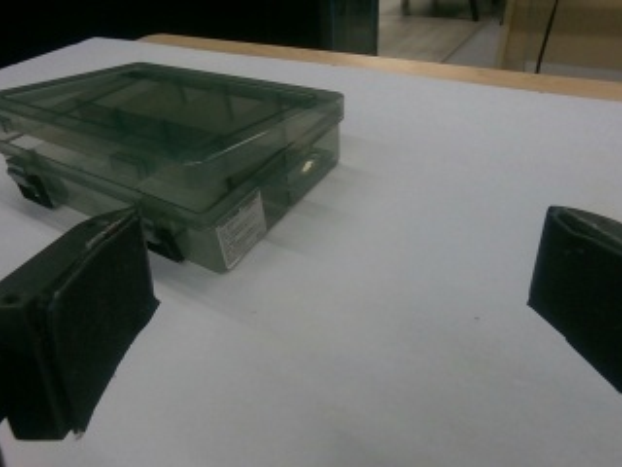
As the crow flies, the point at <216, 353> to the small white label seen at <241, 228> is 2.5 in.
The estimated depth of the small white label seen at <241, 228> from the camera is 8.5 in.
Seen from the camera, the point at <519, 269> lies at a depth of 8.0 in.
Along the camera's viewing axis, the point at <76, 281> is 2.7 in out.
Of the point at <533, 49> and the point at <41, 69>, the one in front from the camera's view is the point at <41, 69>.
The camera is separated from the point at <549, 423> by 5.7 in.
